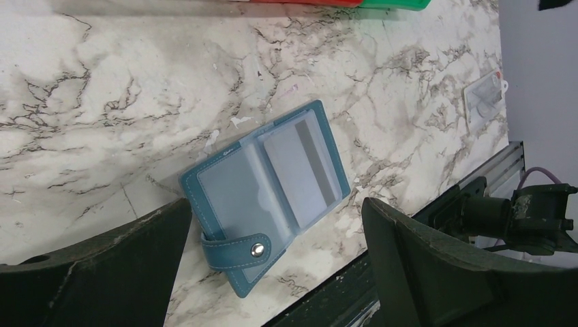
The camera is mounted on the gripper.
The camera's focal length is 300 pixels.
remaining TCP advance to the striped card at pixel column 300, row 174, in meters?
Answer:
0.080
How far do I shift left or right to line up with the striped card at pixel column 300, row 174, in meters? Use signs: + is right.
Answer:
+0.015
